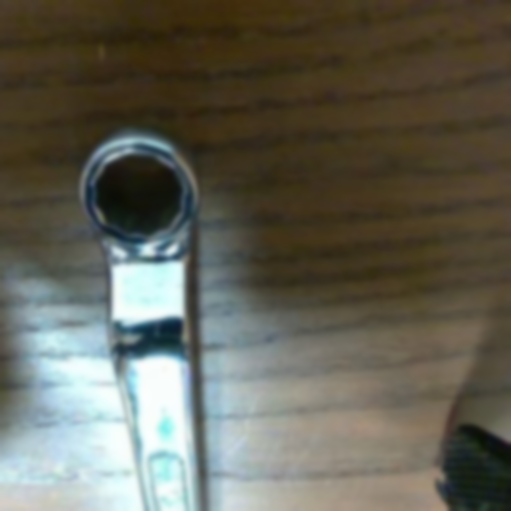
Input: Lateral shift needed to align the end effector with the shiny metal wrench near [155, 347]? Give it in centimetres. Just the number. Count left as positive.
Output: +0.5
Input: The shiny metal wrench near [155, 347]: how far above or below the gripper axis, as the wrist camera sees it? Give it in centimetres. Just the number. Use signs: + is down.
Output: -3.2
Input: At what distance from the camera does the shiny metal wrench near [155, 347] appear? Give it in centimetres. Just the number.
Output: 7.2
